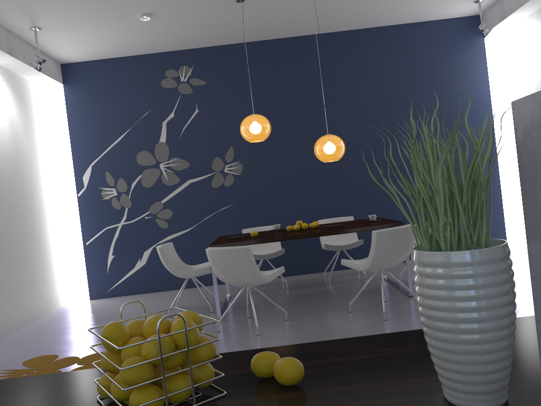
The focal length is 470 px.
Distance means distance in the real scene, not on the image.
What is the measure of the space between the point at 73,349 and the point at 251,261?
1.90m

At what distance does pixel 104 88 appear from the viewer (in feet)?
22.6

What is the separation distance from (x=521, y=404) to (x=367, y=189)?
249 inches

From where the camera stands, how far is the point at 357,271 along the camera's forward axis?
21.8 ft

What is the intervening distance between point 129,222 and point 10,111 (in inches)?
83.5

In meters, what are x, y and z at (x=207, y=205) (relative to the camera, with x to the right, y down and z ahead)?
(-0.93, 0.04, 6.91)

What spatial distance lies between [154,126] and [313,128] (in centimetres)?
233

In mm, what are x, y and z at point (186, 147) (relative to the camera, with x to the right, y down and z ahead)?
(-1234, -821, 6902)

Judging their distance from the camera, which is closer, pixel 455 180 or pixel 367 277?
pixel 455 180

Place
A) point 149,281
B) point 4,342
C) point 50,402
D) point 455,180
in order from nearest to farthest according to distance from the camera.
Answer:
point 455,180, point 50,402, point 4,342, point 149,281

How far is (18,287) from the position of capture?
560 cm

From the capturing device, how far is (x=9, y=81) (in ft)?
19.5

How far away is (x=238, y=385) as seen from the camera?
908mm

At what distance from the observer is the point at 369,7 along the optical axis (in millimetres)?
6108

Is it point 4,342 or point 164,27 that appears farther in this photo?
point 164,27

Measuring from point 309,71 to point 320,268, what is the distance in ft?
9.55

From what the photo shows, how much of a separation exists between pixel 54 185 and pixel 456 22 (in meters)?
6.38

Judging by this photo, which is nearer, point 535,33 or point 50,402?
point 50,402

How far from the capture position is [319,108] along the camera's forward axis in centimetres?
691

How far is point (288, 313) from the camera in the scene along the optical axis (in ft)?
15.7

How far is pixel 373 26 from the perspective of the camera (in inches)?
270

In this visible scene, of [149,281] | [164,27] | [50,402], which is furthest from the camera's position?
[149,281]

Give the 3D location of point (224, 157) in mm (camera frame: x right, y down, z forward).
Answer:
(-681, -674, 6907)
